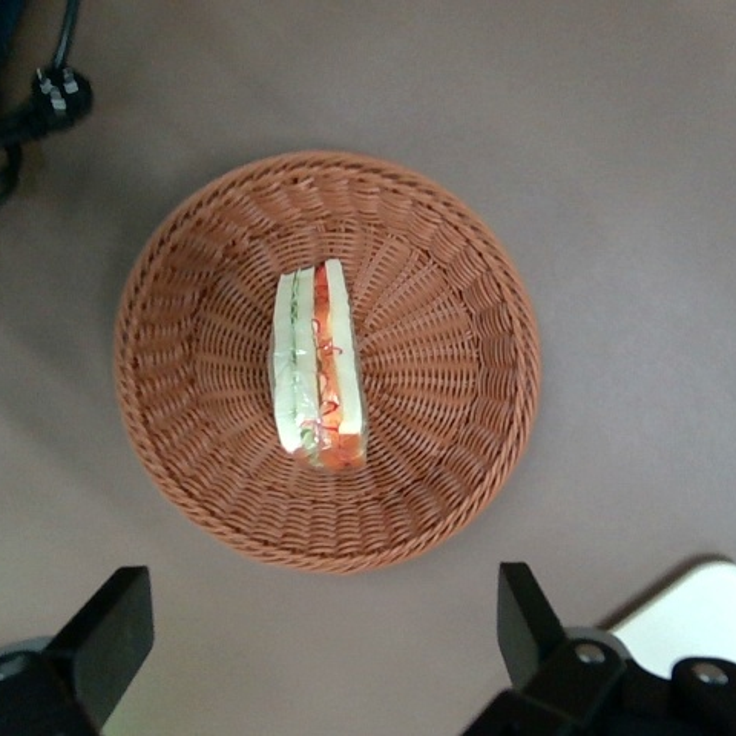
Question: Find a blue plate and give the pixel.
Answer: blue plate not found

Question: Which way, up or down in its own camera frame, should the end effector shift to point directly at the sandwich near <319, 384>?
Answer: up

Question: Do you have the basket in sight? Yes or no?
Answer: yes

